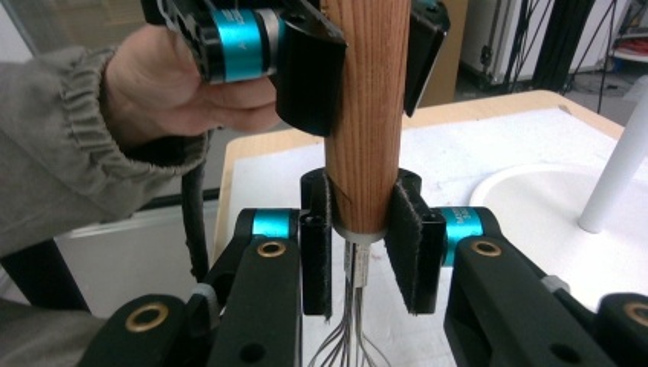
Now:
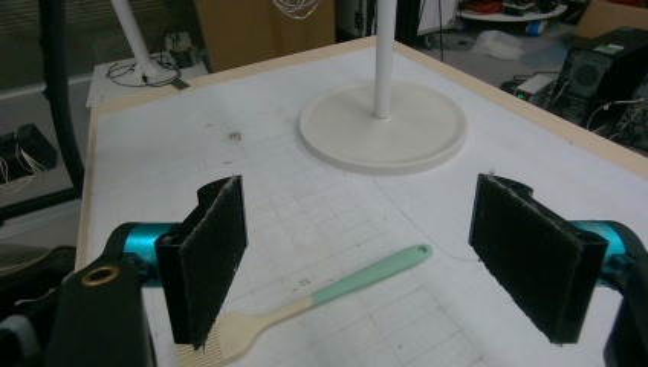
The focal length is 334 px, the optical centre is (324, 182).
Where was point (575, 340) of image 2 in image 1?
on the gripper
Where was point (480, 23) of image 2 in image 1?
[639, 65]
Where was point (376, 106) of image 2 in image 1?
[586, 213]
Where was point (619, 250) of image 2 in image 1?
on the gripper
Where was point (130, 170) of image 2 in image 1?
hidden
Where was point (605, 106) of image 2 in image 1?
out of view
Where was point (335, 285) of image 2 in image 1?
out of view
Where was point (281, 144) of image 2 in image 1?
hidden
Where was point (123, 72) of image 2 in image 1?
hidden
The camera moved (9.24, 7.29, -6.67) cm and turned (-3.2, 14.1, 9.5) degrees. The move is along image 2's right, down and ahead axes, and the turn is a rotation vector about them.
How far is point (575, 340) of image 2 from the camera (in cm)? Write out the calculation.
In image 1: it moves with the camera, so can't triangulate
Estimated depth ≈ 6.9 cm
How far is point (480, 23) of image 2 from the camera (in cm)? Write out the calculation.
In image 1: (639, 65)
Lens distortion: small
Without the rotation = (639, 65) rotated by (3.2, -14.1, -9.5) degrees = (496, 27)
Shift in x = 496 - 480 = 16 px
Pixels from centre = 496 - 324 = 172 px
Depth = (focal length * move right - pixels from centre * move ahead) / shift = (334 * 9.24 - 172 * (-6.67)) / 16 = (3086.16 - (-1147.24)) / 16 = 4233.4 / 16 = 264.6 cm
